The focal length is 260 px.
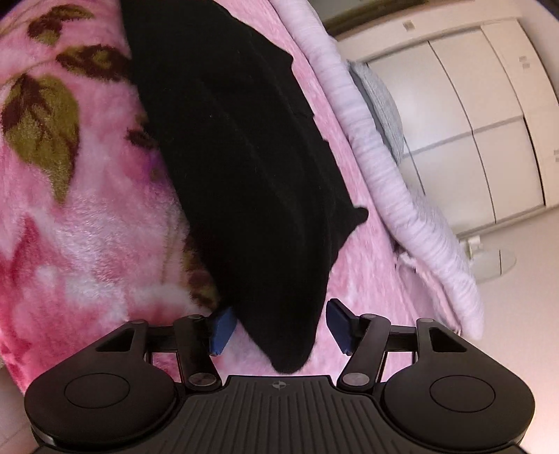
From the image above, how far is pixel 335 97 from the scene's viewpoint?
0.730 m

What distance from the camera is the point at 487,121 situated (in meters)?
1.549

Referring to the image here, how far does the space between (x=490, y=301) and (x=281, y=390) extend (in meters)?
1.740

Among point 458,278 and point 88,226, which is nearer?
point 88,226

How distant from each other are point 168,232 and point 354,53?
7.784 ft

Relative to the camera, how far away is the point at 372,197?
80.4 centimetres

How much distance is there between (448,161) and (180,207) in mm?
2367

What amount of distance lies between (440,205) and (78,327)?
2.477 meters

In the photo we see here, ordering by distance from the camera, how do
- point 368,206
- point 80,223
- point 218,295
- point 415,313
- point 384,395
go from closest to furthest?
point 384,395, point 80,223, point 218,295, point 368,206, point 415,313

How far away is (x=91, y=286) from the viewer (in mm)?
77

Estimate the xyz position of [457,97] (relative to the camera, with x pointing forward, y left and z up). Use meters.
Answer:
(1.584, -1.513, 1.233)

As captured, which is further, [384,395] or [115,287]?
[115,287]

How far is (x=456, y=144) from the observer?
1.747 metres

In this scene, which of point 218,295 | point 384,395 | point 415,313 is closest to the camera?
point 384,395

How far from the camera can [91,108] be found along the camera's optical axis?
87 mm

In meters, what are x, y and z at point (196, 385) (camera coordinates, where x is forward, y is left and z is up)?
(0.054, 0.021, -0.035)

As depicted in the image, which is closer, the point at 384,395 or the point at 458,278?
the point at 384,395

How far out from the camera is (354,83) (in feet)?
2.447

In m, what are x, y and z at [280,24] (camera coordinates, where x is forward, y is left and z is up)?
(0.646, -0.002, 0.726)

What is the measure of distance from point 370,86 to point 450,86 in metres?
1.595

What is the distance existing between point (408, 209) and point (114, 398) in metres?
0.861

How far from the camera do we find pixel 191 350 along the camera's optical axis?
0.071 m

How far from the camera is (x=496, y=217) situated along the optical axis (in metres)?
1.788
